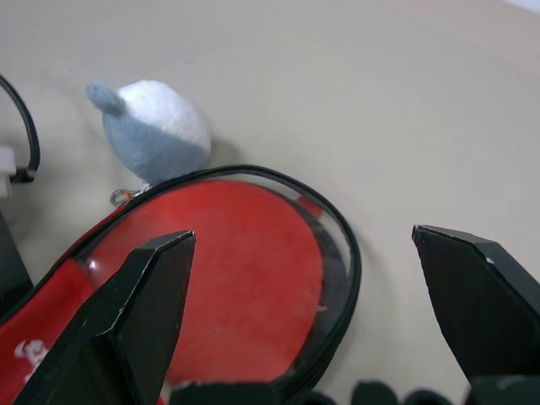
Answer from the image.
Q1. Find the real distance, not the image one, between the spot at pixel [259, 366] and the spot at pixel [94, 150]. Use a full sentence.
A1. The Euclidean distance from the spot at pixel [259, 366] to the spot at pixel [94, 150] measures 0.233 m.

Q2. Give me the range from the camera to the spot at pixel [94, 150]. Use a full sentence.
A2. Measured from the camera, the spot at pixel [94, 150] is 0.296 m away.

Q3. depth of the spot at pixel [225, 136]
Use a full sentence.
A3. The distance between the lens and the spot at pixel [225, 136] is 0.308 m.

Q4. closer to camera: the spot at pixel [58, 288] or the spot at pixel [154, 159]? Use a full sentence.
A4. In the comparison between the spot at pixel [58, 288] and the spot at pixel [154, 159], the closer to the camera is the spot at pixel [58, 288].

